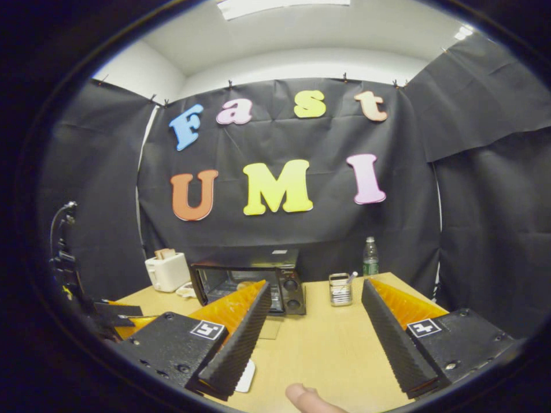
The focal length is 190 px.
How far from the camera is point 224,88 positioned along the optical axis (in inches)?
38.87

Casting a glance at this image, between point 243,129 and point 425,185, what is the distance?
3.616ft

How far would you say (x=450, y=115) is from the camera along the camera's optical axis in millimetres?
505

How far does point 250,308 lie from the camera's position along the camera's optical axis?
0.332 ft

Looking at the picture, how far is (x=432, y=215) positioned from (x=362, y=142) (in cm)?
61.6

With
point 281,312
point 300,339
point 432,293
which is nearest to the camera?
point 300,339

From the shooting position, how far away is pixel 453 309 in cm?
48.2

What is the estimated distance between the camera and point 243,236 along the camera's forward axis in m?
0.921

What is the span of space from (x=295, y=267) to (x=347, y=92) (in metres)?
1.191

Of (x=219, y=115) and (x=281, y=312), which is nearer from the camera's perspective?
(x=281, y=312)

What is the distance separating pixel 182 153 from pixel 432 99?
1551 mm

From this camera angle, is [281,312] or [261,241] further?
[261,241]

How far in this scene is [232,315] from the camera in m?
0.092

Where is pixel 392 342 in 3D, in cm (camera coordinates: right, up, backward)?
(5.4, -8.1, -5.5)

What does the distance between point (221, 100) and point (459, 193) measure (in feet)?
4.929

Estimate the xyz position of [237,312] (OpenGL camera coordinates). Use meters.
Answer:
(-0.028, -0.074, -0.097)

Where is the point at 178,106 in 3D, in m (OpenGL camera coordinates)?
(-0.754, 0.801, -1.014)

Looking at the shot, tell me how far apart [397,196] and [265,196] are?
0.695 meters

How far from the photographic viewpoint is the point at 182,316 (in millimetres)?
75

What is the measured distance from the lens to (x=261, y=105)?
0.980 m

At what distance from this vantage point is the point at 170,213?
3.221 feet

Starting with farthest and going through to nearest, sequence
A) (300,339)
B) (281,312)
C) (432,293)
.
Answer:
(432,293)
(281,312)
(300,339)

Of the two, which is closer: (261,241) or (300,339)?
(300,339)
